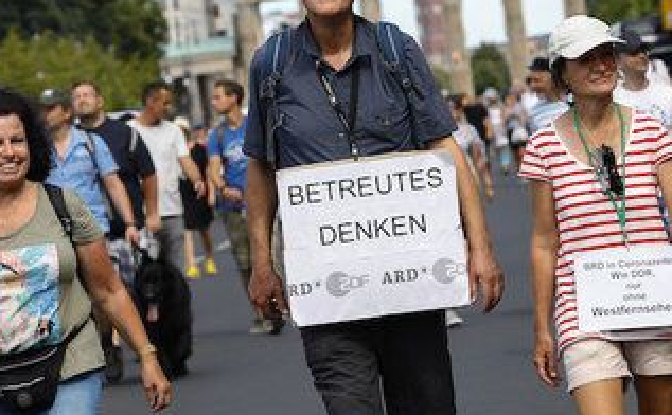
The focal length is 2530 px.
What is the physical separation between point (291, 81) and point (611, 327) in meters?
1.19

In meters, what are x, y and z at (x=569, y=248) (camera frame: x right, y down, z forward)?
(0.66, 0.12, 7.13)

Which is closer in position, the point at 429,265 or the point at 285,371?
the point at 429,265

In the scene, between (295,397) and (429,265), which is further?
(295,397)

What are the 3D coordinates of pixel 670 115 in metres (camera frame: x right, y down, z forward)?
(1.90, -0.52, 14.30)

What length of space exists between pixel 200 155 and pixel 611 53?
891 inches

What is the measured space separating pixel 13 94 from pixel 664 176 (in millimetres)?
1869

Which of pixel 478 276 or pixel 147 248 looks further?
pixel 147 248

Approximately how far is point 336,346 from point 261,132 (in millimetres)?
673

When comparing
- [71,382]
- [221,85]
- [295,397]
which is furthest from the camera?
[221,85]

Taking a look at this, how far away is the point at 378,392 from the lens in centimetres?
738

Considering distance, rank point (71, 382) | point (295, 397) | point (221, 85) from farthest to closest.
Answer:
1. point (221, 85)
2. point (295, 397)
3. point (71, 382)

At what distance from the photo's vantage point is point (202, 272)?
93.8 feet

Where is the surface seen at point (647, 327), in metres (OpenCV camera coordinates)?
(0.86, 0.33, 6.98)

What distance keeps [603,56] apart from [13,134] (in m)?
1.67

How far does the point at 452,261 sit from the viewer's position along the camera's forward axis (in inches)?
288

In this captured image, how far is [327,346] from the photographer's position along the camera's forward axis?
733 centimetres

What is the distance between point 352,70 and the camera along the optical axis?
7.35 m

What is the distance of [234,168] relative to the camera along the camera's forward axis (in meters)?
19.6

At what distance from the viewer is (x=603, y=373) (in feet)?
22.9

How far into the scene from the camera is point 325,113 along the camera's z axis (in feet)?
24.1

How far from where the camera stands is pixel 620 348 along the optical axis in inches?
279

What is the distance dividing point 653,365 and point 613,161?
58 cm
